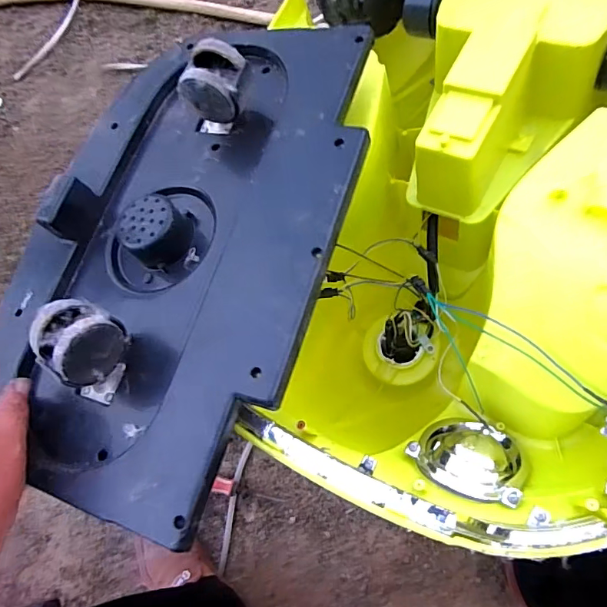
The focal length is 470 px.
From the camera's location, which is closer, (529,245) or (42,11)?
(529,245)

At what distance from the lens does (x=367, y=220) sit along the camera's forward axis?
0.492 metres

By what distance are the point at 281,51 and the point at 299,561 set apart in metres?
0.679

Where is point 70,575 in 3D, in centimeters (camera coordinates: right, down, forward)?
(-37.4, 43.6, 72.1)

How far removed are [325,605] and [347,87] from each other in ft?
2.301

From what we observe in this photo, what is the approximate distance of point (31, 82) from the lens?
0.905m

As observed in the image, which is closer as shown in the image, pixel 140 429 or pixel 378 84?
pixel 140 429

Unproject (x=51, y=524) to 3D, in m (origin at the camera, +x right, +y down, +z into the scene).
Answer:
(-0.413, 0.362, 0.742)

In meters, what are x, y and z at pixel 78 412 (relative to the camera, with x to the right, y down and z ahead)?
(-0.178, 0.087, 0.367)

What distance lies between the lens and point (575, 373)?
0.339 m

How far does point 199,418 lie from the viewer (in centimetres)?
31.5

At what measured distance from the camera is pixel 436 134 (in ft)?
1.300

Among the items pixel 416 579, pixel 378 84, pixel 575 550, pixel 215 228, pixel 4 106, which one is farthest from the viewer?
pixel 4 106

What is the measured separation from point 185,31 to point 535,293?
856mm

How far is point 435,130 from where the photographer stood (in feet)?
1.307

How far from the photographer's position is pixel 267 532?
28.14 inches

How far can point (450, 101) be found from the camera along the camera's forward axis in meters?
0.405

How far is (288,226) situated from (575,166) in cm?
21.5

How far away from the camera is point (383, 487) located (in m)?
0.312

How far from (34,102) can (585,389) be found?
3.284ft

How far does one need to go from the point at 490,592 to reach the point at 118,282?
67.1 centimetres

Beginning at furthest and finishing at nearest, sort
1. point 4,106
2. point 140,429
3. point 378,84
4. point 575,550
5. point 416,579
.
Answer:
1. point 4,106
2. point 416,579
3. point 378,84
4. point 140,429
5. point 575,550

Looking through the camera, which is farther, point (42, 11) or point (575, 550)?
point (42, 11)
